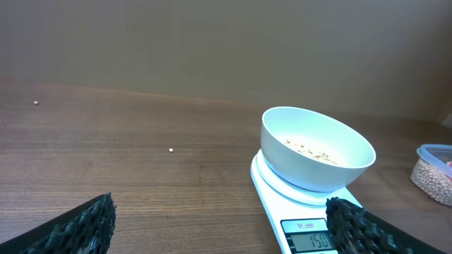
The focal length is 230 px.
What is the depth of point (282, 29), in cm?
58.1
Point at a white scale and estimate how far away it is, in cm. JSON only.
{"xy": [294, 204], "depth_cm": 31.3}
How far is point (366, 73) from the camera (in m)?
0.70
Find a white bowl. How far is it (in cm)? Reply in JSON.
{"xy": [297, 124], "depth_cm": 42.0}
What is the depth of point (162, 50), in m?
0.55
